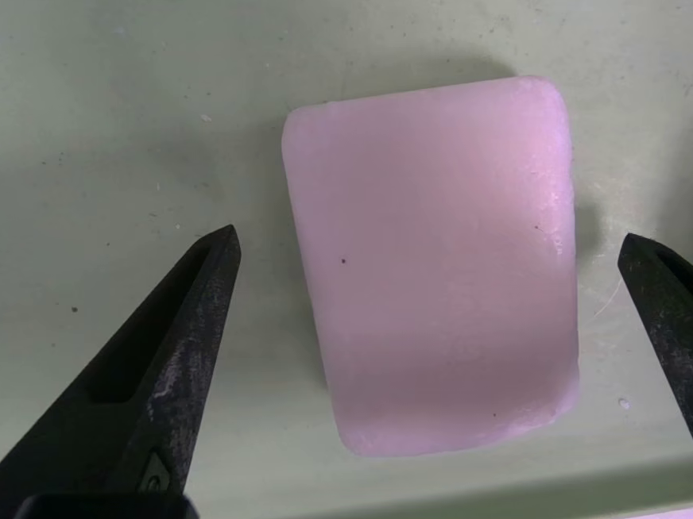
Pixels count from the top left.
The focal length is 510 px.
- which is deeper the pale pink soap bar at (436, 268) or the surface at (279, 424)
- The surface at (279, 424) is farther.
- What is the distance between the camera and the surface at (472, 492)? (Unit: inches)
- It's roughly 6 inches from the lens.
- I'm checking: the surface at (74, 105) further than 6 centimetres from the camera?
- Yes.
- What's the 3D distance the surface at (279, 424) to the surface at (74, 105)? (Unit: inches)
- Roughly 4 inches in a straight line.
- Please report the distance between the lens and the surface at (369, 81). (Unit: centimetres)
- About 12 centimetres from the camera.
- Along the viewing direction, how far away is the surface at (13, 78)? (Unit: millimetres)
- The depth is 128 millimetres.
